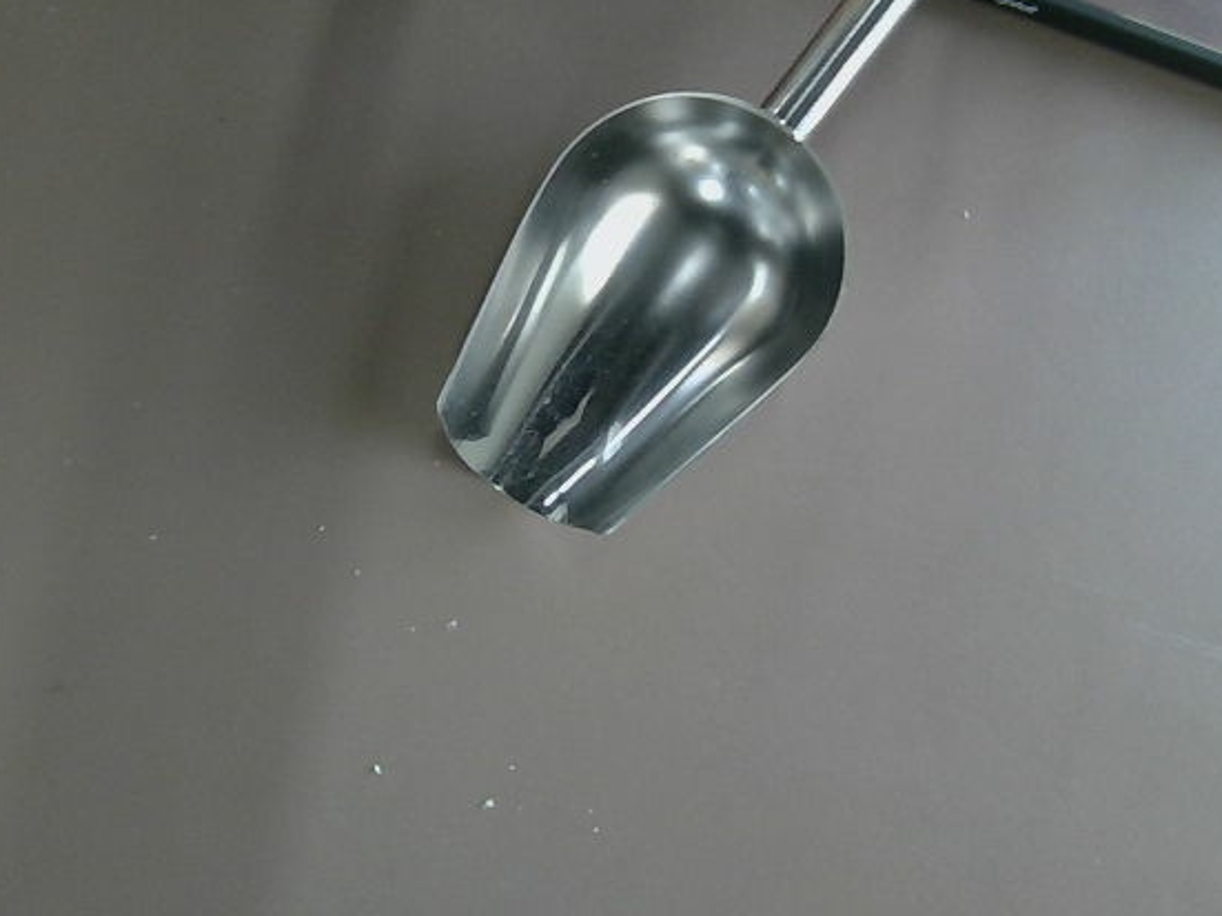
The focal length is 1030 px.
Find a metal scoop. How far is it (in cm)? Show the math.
Position in the image: (666, 282)
Opposite edges: (655, 98), (842, 268)
Size in the image = √((842 - 655)² + (268 - 98)²) = 253 px
Actual size ≈ 7.6 cm
Distance = focal length · actual size / size in the image = 1030 · 7.6 / 253 = 30.9 cm
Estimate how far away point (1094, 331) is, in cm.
36.8
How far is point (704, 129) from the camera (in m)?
0.31
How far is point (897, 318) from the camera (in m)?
0.36
